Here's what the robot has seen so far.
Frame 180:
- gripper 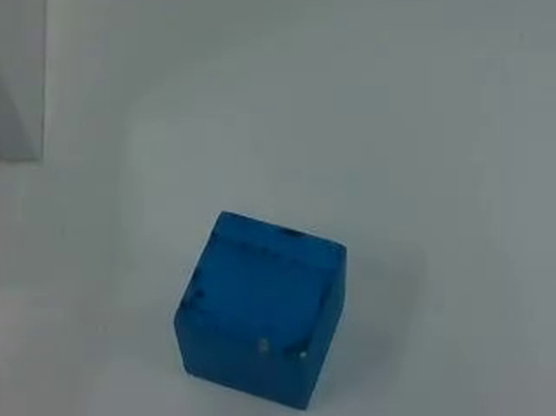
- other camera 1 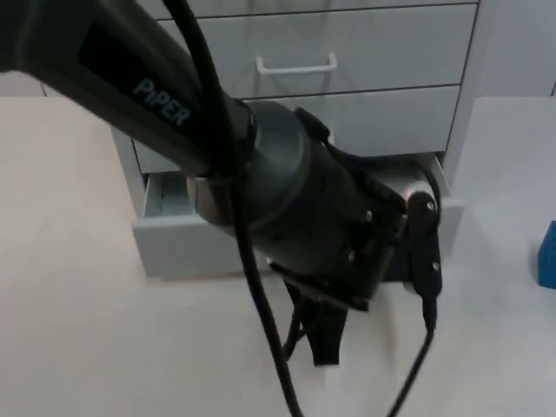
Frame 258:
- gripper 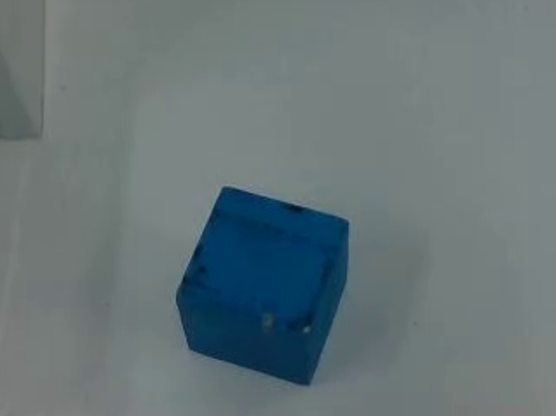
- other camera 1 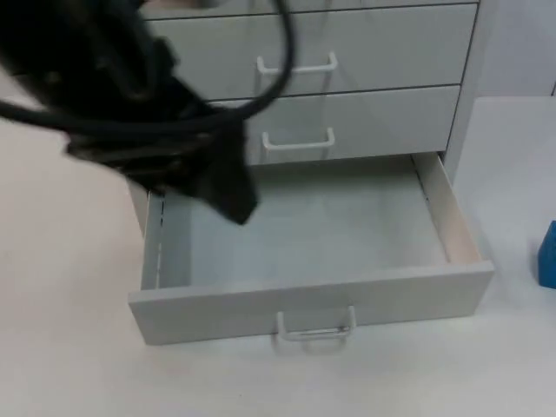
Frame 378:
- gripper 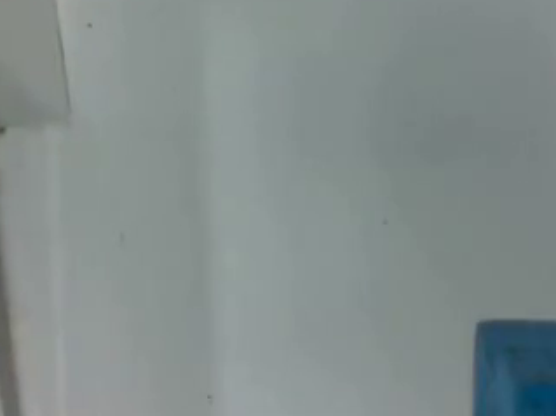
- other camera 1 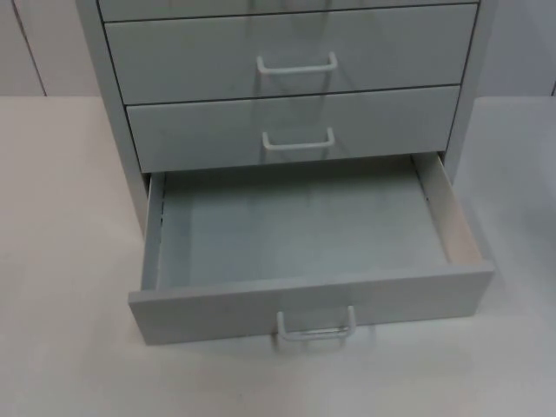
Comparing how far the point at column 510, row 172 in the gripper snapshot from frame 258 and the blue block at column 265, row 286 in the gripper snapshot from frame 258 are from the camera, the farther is the point at column 510, row 172 in the gripper snapshot from frame 258.
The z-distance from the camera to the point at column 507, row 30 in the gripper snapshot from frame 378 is 0.31 m.
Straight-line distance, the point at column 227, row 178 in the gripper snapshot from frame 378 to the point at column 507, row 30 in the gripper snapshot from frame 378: 0.09 m.
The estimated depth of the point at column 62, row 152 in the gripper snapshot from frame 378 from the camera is 0.31 m.
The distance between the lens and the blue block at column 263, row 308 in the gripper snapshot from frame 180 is 0.37 m.
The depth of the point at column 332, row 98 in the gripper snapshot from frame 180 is 0.49 m.
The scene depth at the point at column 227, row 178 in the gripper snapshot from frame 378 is 0.31 m.
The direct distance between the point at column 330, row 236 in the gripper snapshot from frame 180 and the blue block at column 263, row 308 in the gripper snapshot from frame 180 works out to 0.08 m.
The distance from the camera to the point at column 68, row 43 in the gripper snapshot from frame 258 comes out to 0.50 m.
